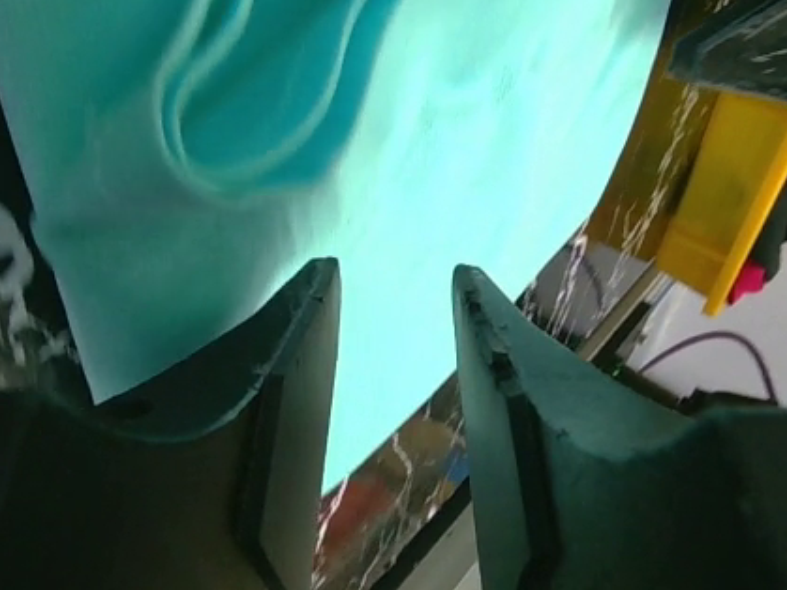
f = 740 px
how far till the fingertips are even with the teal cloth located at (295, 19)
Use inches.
approx. 0.7 in
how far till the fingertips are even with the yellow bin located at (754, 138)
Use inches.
approx. 10.6 in
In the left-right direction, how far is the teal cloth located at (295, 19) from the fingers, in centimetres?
left by 1.6 cm
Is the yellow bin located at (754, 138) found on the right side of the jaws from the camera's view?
yes
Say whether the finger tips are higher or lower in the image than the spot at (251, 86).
lower
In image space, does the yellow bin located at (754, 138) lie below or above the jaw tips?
above
